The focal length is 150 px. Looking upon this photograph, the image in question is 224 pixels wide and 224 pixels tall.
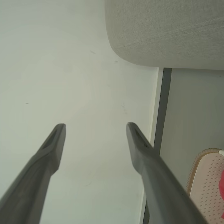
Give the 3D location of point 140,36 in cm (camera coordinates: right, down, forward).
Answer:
(5.3, -14.2, 30.0)

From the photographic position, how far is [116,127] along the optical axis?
700mm

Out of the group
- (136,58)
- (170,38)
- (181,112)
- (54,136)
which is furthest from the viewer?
(181,112)

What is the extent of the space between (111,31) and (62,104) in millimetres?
335

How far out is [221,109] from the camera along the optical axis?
490 mm

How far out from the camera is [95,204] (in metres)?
0.785

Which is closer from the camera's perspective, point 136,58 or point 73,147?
point 136,58

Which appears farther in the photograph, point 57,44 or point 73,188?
point 73,188

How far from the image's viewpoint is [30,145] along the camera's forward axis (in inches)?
24.02

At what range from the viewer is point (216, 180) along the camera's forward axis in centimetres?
45.8

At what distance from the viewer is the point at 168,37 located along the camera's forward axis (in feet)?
0.791

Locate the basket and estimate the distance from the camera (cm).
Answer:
(207,180), 45.0 cm

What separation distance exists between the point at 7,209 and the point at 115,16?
0.397 m

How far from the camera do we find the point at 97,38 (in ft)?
1.905

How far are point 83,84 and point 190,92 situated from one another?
41.2 centimetres

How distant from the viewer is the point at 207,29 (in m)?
0.183

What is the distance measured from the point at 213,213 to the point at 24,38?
2.800 feet

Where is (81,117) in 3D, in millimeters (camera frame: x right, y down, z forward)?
(-129, 22, 642)
